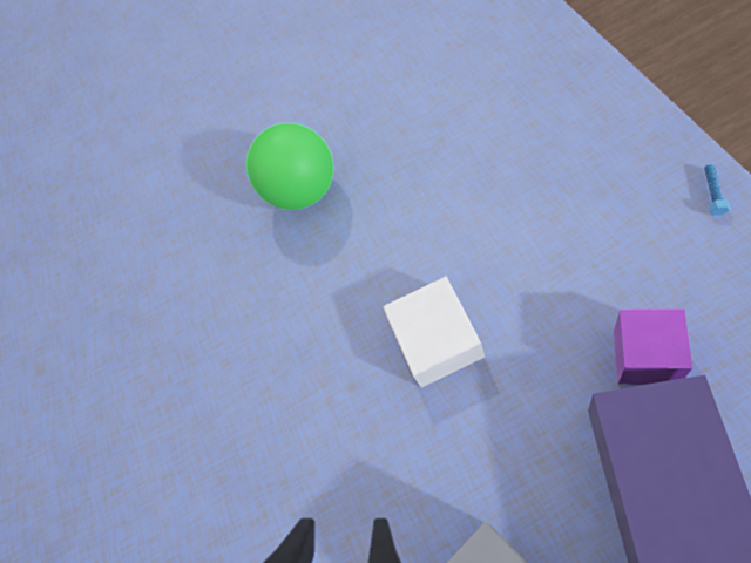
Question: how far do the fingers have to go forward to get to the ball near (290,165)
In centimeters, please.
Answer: 26

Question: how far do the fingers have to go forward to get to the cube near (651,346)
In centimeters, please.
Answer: 18

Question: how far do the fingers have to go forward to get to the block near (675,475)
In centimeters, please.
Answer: 14

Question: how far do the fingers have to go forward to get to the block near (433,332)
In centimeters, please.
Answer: 21

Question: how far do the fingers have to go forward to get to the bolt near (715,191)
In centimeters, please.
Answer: 24

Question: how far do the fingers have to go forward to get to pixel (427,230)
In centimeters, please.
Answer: 27

